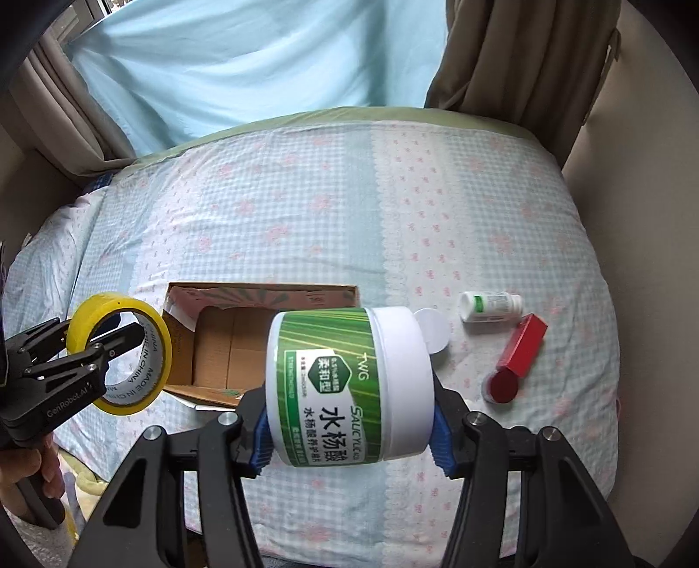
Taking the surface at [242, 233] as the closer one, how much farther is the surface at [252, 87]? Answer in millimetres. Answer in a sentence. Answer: The additional distance from the camera to the surface at [252, 87], beyond the surface at [242, 233], is 156 mm.
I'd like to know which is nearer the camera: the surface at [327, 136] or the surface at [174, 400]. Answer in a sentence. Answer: Looking at the surface at [327, 136] and the surface at [174, 400], what sits nearer the lens is the surface at [174, 400].
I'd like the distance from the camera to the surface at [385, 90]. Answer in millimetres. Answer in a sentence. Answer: The picture puts the surface at [385, 90] at a depth of 718 mm.
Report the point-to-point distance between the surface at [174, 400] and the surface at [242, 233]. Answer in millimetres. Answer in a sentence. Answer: The direct distance between the surface at [174, 400] and the surface at [242, 233] works out to 358 mm.
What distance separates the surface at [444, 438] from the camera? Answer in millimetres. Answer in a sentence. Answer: The distance from the camera to the surface at [444, 438] comes out to 72 mm.
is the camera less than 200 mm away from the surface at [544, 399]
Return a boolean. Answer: false
